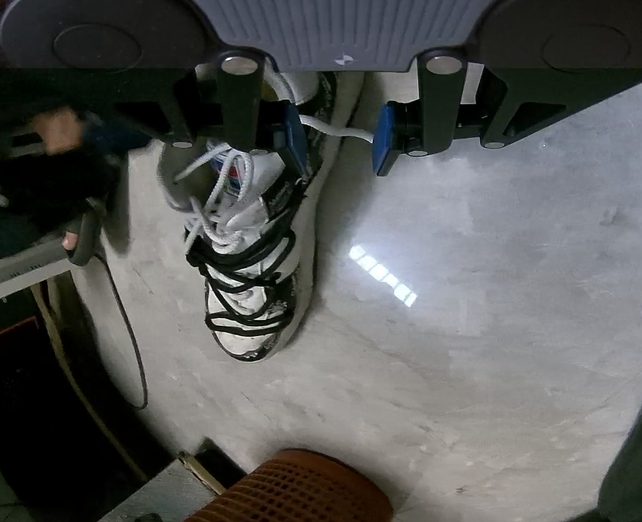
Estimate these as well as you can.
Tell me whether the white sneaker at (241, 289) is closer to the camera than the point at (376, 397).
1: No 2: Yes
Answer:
2
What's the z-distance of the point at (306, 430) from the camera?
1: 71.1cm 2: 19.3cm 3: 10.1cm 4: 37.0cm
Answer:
4
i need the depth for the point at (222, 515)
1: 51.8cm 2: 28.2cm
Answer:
2
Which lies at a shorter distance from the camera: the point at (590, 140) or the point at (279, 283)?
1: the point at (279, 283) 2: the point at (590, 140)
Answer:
2
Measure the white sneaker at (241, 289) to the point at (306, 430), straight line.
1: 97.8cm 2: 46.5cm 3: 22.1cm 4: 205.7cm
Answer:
3
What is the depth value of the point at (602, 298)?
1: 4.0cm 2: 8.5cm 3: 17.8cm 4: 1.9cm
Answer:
3
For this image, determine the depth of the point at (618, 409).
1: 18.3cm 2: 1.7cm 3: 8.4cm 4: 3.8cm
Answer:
1
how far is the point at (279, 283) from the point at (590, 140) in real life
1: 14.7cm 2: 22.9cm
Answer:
2
